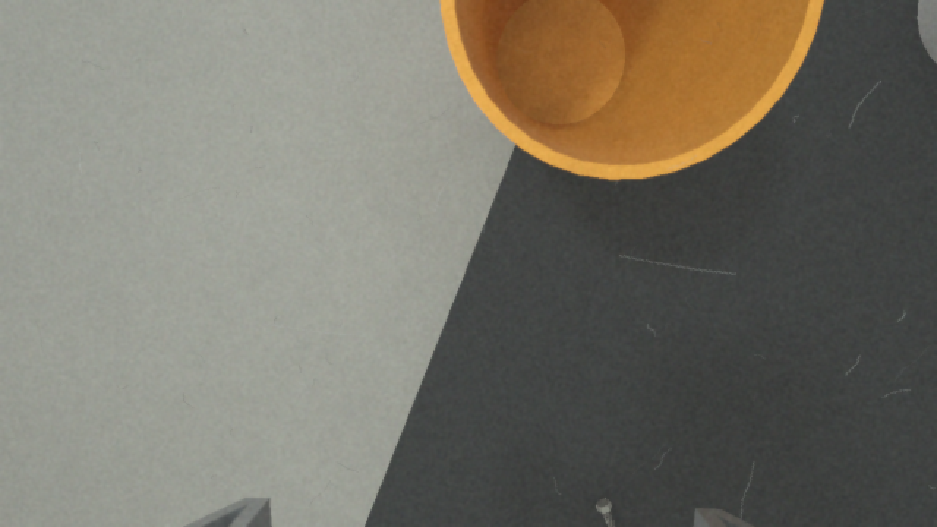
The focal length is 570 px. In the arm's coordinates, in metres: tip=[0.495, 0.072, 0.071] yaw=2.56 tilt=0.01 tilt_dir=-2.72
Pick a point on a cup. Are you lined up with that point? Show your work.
Cup: pixel (627, 75)
Going straight down, the gripper lands at: (480, 293)
Error right in the image ≈ 0.055 m
Error up in the image ≈ 0.090 m
Image right, in the arm's axes = (cos(yaw), sin(yaw)) = (cos(2.56), sin(2.56)) = (-0.836, 0.549)
Image up, in the arm's axes = (-sin(yaw), cos(yaw)) = (-0.549, -0.836)
Move = error right * image right + error up * image up = 0.055 * (-0.836, 0.549) + 0.090 * (-0.549, -0.836) = (-0.095, -0.045) m
New position = tip + move = (0.495, 0.072) + (-0.095, -0.045) = (0.400, 0.027) m
Distance to move = sqrt((-0.095)^2 + (-0.045)^2) = 0.105 m
Lined up (within 0.02 m)? 0.105 >= 0.02, so no
